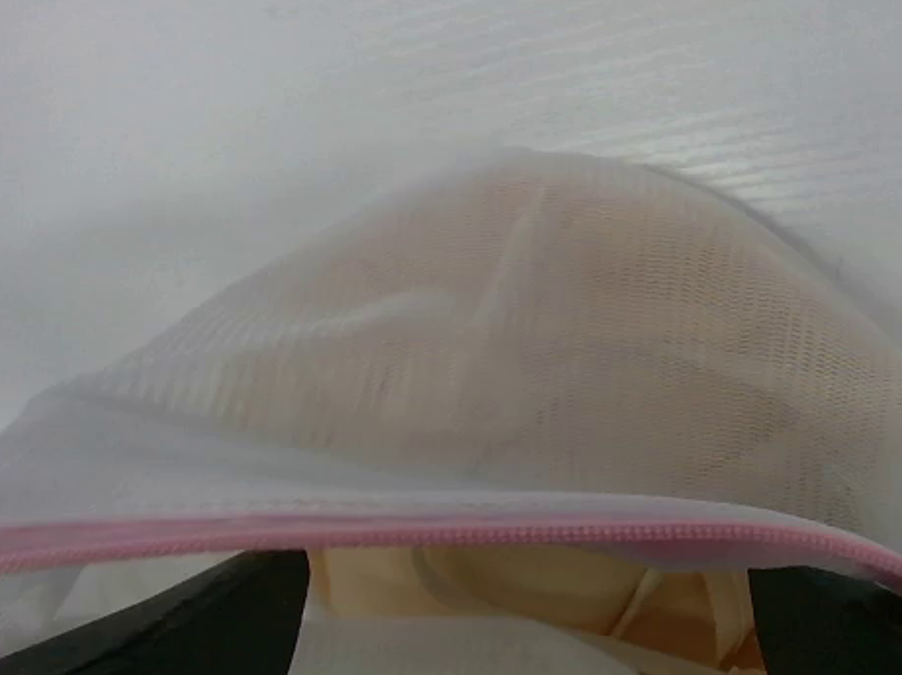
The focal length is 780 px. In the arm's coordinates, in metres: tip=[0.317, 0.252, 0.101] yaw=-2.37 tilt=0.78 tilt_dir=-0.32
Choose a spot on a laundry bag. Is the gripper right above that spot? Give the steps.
Laundry bag: at (546, 398)
Going straight down, the gripper lands at: (609, 499)
Error right in the picture ≈ -0.017 m
Error up in the picture ≈ 0.025 m
Picture right, in the arm's axes = (cos(yaw), sin(yaw)) = (cos(-2.37), sin(-2.37)) = (-0.717, -0.697)
Picture up, in the arm's axes = (-sin(yaw), cos(yaw)) = (0.697, -0.717)
Move = error right × picture right + error up × picture up = -0.017 × (-0.717, -0.697) + 0.025 × (0.697, -0.717) = (0.030, -0.006) m
Goal = tip + move = (0.317, 0.252) + (0.030, -0.006) = (0.347, 0.246) m
Length of the move = √(0.030² + (-0.006)²) = 0.031 m
Lined up (within 0.02 m)? 0.031 ≥ 0.02, so no
